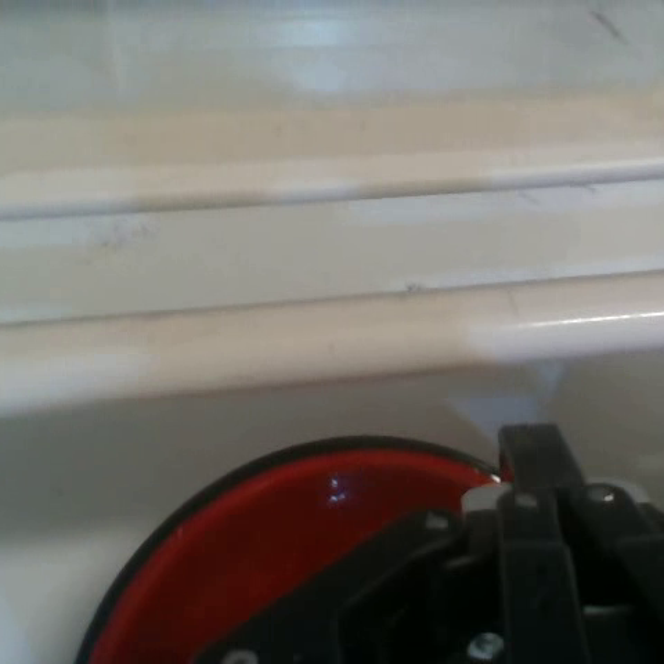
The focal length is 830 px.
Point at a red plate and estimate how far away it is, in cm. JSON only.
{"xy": [260, 531], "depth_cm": 24.0}
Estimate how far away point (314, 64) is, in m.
0.361
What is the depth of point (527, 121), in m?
0.182
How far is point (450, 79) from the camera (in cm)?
36.6
